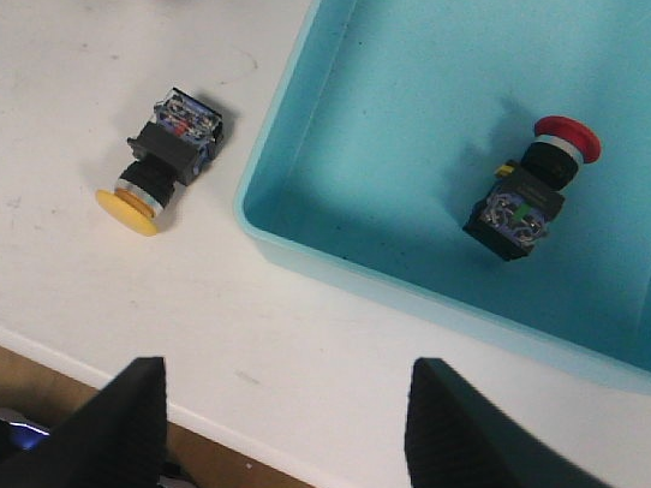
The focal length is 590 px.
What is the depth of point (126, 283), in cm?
33.4
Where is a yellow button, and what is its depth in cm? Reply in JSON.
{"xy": [124, 212], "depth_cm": 31.4}
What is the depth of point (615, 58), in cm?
36.8
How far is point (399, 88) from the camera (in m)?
0.359
